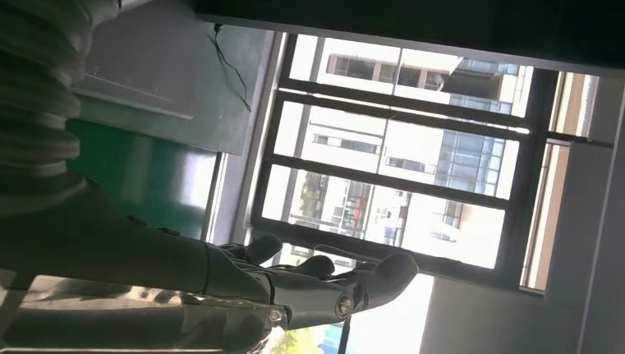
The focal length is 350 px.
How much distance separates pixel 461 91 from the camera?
2672 millimetres

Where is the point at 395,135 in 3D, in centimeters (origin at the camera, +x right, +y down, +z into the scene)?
(66.5, -32.9, 281.5)

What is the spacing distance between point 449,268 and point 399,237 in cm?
42.3

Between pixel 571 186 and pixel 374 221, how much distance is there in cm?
138.0

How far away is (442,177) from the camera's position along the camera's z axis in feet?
8.786

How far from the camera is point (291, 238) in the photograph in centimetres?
299.4

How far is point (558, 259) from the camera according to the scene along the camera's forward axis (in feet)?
7.630

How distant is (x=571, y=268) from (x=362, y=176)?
1.568 metres

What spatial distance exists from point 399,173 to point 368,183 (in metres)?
0.259

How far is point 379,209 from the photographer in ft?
9.252

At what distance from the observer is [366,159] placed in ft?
9.424

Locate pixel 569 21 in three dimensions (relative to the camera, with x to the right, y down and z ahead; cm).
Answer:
(31.9, -19.3, 42.5)

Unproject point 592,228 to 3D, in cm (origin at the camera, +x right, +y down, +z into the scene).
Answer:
(185.1, 34.3, 226.3)

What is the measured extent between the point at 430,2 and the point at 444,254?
2.468m

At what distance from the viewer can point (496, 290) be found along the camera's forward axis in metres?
2.437

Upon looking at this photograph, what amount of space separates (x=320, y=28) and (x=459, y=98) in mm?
2477

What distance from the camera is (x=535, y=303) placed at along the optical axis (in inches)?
92.48

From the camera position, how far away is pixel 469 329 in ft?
8.108
